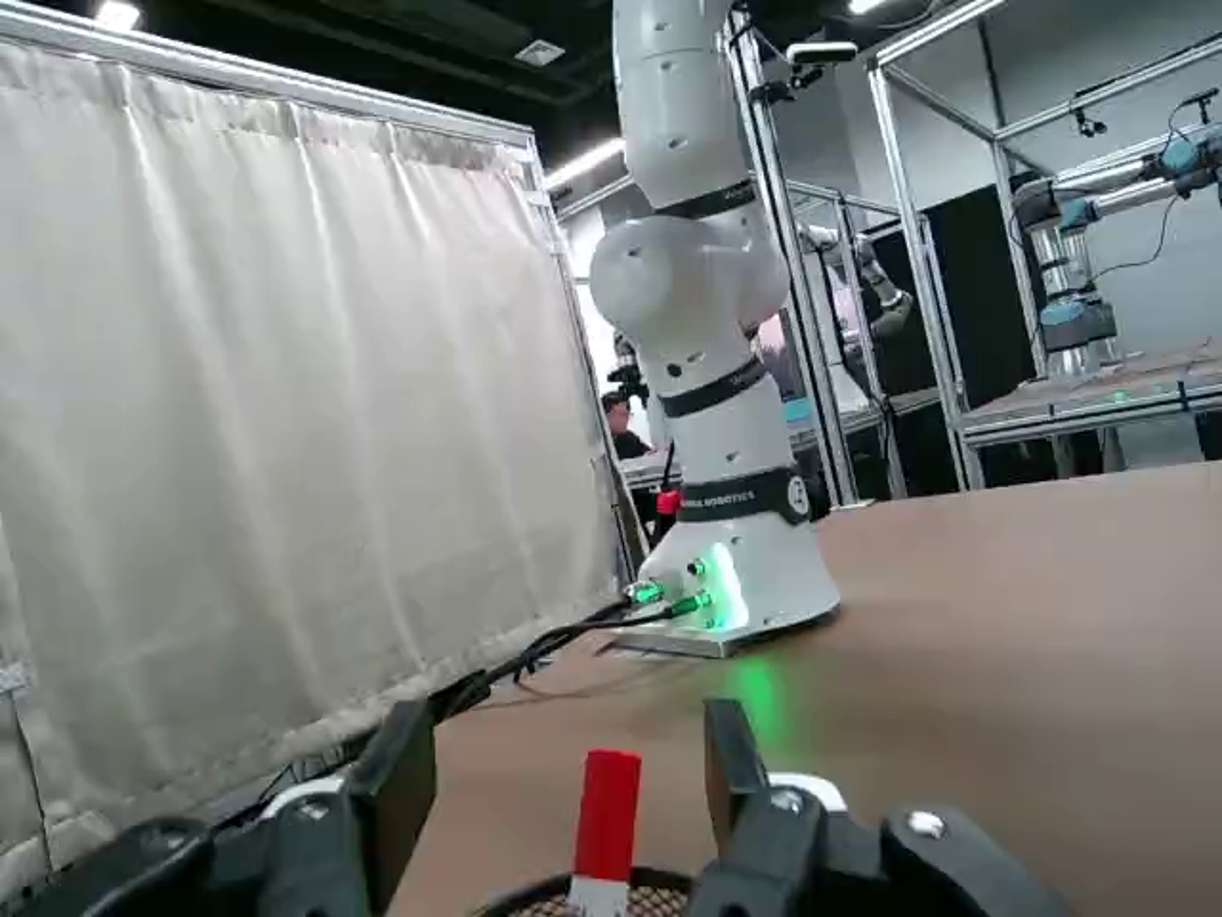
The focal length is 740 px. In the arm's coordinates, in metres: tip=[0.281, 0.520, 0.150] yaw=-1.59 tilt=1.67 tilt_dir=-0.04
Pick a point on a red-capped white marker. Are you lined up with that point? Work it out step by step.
Red-capped white marker: pixel (608, 841)
Spot straight below the gripper: below the image
Offset right in the image ≈ -0.001 m
Offset up in the image ≈ 0.018 m
Image right, in the arm's axes = (cos(yaw), sin(yaw)) = (cos(-1.59), sin(-1.59)) = (-0.019, -1.000)
Image up, in the arm's axes = (-sin(yaw), cos(yaw)) = (1.000, -0.019)
Move = offset right × image right + offset up × image up = -0.001 × (-0.019, -1.000) + 0.018 × (1.000, -0.019) = (0.018, 0.001) m
Goal = tip + move = (0.281, 0.520) + (0.018, 0.001) = (0.299, 0.521) m
Distance to move = √(0.018² + 0.001²) = 0.018 m
Lined up (within 0.02 m)? 0.018 < 0.02, so yes
